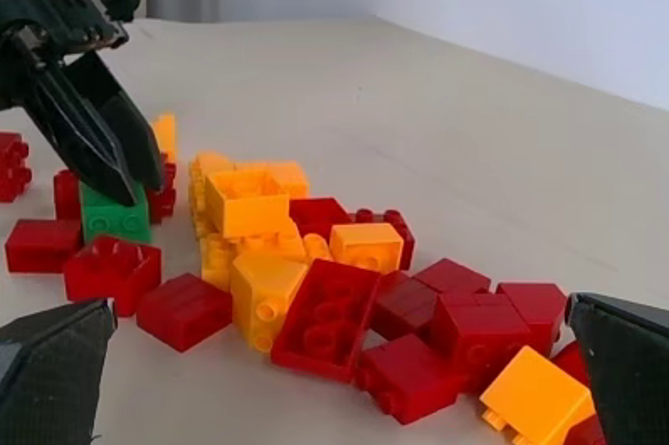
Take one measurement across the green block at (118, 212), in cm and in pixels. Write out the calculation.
Physical size: about 3.1 cm
Opposite edges: (81, 212), (148, 212)
Apparent size = 148 - 81 = 67 px
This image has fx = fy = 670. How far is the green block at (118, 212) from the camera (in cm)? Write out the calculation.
Depth = focal length * physical size / apparent size = 670 * 3.1 / 67 = 31.0 cm
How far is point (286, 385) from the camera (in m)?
0.266
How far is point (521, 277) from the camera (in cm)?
35.9
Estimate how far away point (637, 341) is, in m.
0.083
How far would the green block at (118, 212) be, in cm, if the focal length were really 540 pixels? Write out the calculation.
Depth = focal length * physical size / apparent size = 540 * 3.1 / 67 = 25.0 cm
